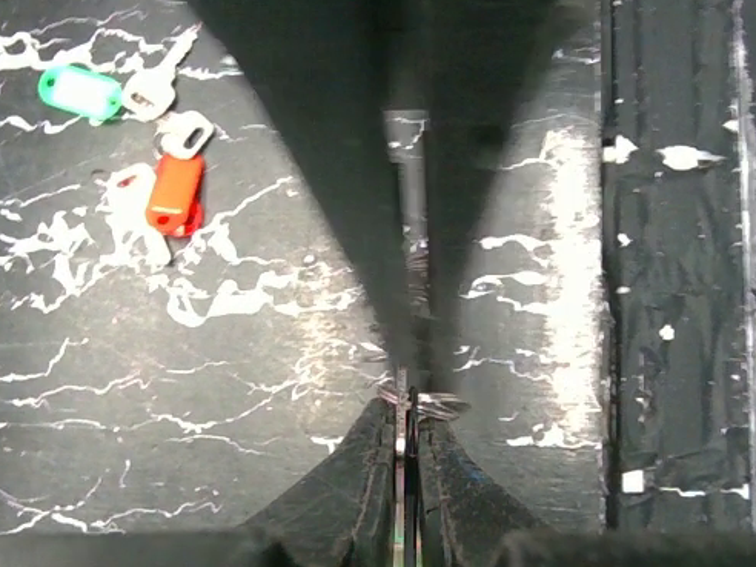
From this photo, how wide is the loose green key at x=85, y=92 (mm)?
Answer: 26 mm
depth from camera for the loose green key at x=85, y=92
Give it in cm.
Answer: 34.1 cm
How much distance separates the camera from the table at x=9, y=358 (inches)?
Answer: 13.1 in
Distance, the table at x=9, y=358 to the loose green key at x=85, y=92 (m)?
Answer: 0.142 m
